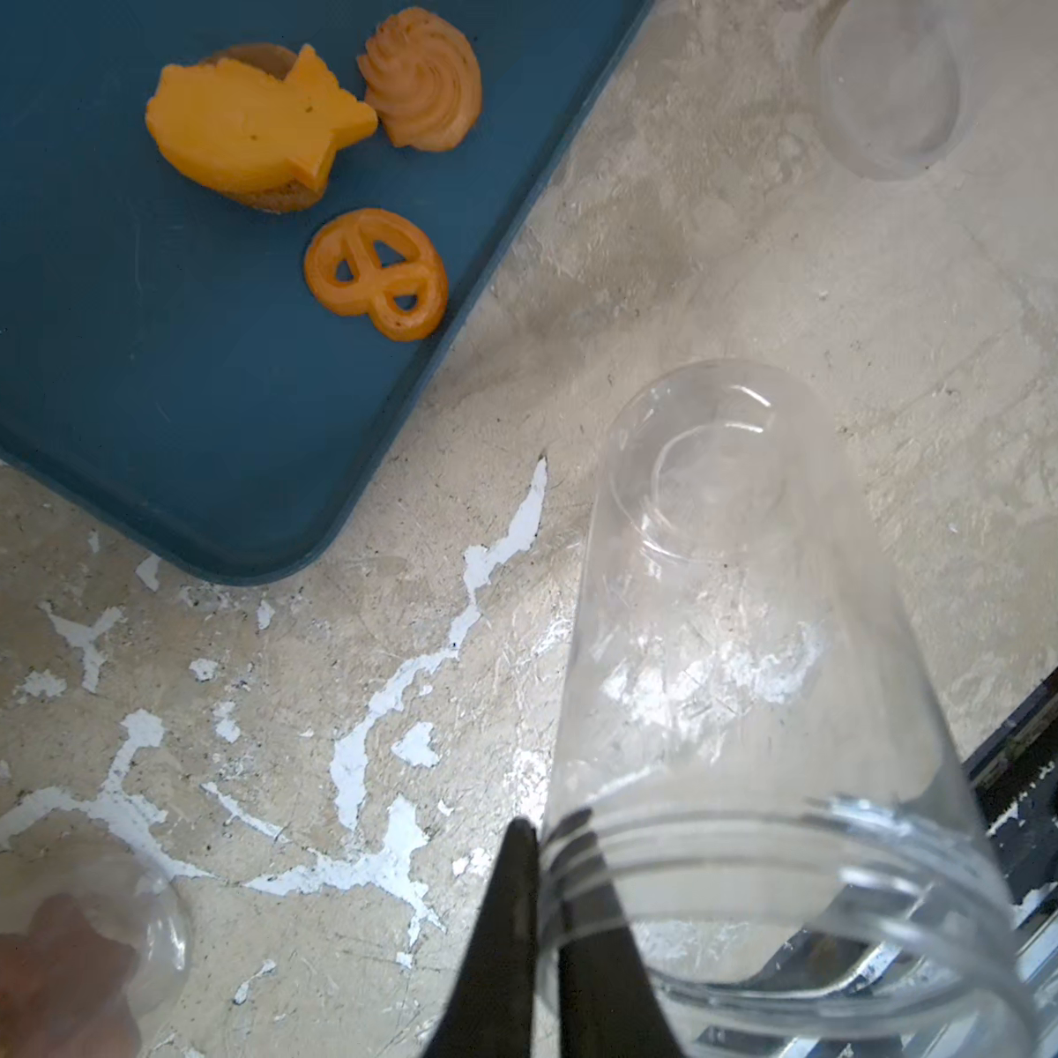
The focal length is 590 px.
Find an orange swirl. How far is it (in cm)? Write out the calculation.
Pixel: (419, 68)
Endpoints: (376, 110), (472, 50)
Apparent span = sqrt((472 - 376)**2 + (110 - 50)**2) = 113 px
Actual span ~ 3.7 cm
Depth = focal length * actual span / apparent span = 590 * 3.7 / 113 = 19.3 cm
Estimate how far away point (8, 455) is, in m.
0.182
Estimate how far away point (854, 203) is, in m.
0.231
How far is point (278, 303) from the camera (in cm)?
20.2
